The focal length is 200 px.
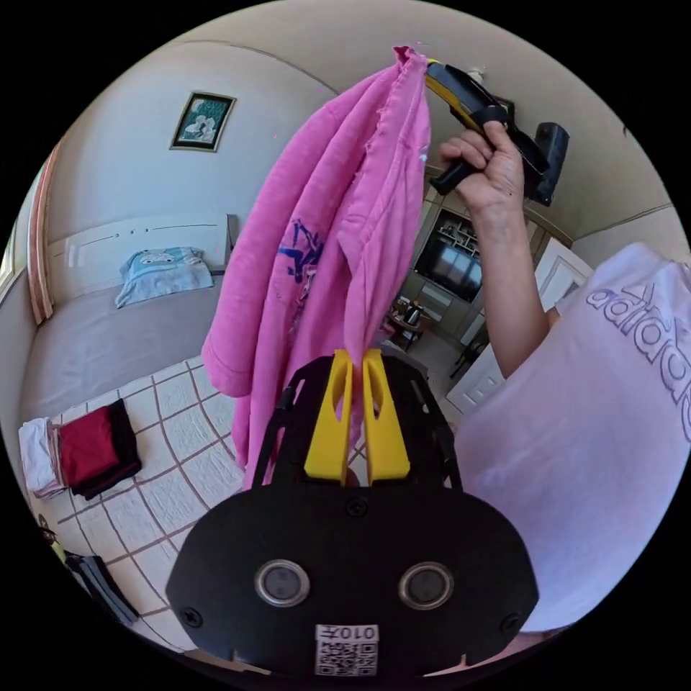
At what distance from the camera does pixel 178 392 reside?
785mm

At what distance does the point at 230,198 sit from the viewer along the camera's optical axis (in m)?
1.75

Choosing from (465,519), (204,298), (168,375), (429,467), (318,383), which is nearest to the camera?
(465,519)

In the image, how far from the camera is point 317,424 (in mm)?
77

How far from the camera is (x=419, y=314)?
323.1 centimetres

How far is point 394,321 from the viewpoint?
319.5 centimetres

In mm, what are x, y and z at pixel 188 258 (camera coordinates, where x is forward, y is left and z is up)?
(1571, 1639, 973)

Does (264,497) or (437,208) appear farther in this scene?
(437,208)

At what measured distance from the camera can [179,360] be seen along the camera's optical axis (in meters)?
0.94

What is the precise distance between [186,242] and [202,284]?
2.347 ft

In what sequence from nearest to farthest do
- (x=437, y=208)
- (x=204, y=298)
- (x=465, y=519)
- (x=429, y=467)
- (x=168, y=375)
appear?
(x=465, y=519) → (x=429, y=467) → (x=168, y=375) → (x=204, y=298) → (x=437, y=208)

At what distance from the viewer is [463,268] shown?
388.1cm

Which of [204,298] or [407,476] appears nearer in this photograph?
[407,476]

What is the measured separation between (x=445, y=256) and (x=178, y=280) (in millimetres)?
4898

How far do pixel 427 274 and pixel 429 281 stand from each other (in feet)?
0.54

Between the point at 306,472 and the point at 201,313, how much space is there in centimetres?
173.6

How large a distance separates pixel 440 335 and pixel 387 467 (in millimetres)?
5030

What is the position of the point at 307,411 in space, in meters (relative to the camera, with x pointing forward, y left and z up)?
(0.082, 0.017, -0.024)

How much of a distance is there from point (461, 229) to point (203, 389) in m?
5.40

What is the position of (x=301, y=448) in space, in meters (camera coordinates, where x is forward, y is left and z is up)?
(0.068, 0.017, -0.035)

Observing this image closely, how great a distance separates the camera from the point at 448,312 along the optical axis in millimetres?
4387

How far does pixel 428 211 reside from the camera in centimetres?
384.0

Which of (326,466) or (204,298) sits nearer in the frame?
(326,466)
